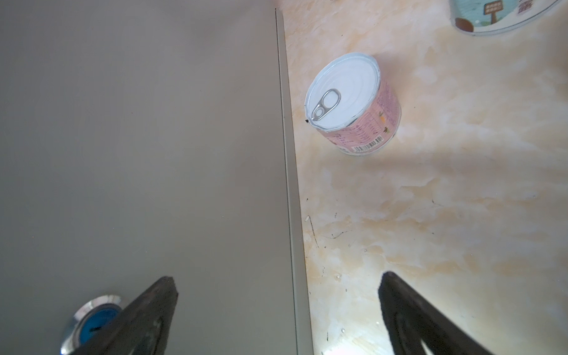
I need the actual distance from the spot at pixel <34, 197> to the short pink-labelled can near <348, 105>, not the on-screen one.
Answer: 206 mm
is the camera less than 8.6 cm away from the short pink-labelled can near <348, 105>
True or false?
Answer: false
